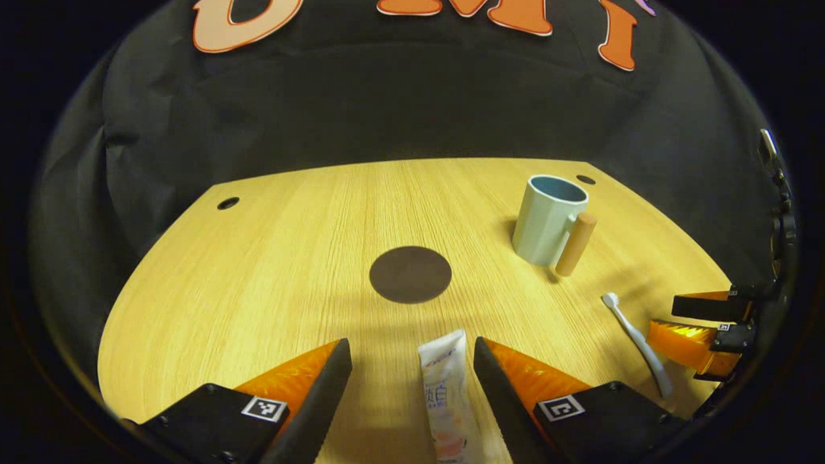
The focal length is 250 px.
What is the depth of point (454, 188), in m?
0.434
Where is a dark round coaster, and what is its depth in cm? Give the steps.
Pixel: (408, 273)
Opposite edges: (369, 275), (451, 275)
Size in pixels = 451 - 369 = 82 px
Actual size: about 8.4 cm
Depth = focal length * actual size / size in pixels = 250 * 8.4 / 82 = 25.6 cm
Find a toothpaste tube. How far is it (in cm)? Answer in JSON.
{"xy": [444, 351], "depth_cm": 17.0}
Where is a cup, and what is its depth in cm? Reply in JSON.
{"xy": [550, 220], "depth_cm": 23.2}
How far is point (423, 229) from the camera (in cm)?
33.2
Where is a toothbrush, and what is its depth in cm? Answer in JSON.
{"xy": [611, 300], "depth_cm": 20.7}
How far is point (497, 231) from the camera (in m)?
0.327
